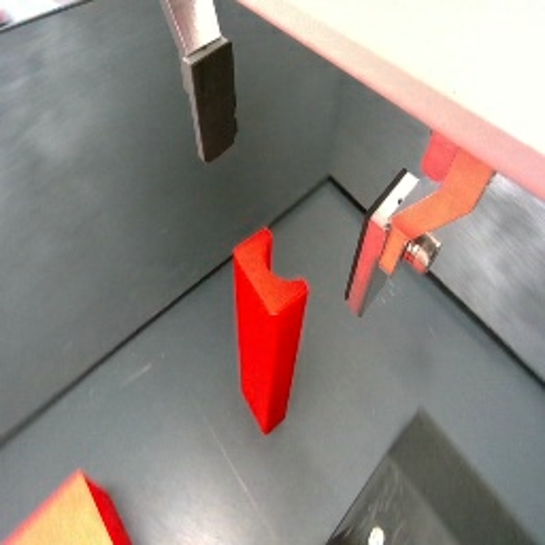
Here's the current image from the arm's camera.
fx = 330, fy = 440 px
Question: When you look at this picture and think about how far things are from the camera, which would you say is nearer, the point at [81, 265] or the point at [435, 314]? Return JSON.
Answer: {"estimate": "point at [81, 265]"}

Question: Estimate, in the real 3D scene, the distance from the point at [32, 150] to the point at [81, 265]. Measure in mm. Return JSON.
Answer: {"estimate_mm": 77}

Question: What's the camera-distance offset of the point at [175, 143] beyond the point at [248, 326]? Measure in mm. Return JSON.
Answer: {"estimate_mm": 116}

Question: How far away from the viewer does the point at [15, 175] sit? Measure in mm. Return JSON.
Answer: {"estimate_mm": 258}

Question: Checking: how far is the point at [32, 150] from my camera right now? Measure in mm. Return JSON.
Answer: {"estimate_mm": 263}

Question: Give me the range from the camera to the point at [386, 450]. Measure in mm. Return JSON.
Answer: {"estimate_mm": 279}

